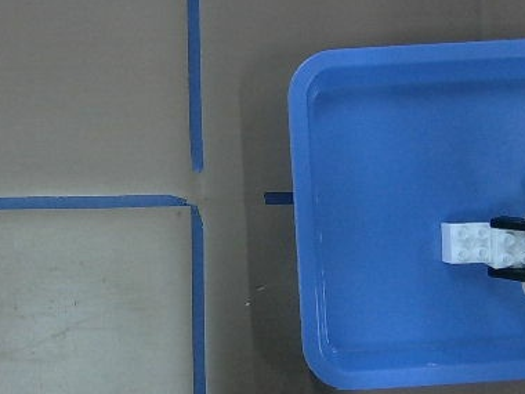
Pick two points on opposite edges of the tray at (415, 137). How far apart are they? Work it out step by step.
Actual size: about 26.4 cm
Edge pixels: (458, 43), (477, 381)
Size in pixels = sqrt((477 - 458)^2 + (381 - 43)^2) = 339 px
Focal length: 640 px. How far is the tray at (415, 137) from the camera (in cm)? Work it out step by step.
Depth = focal length * actual size / size in pixels = 640 * 26.4 / 339 = 49.8 cm
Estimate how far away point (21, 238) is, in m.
0.53
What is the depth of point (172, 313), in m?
0.53
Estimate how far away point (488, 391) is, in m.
0.53
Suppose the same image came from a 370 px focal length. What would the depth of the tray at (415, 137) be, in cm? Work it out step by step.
Depth = focal length * actual size / size in pixels = 370 * 26.4 / 339 = 28.8 cm
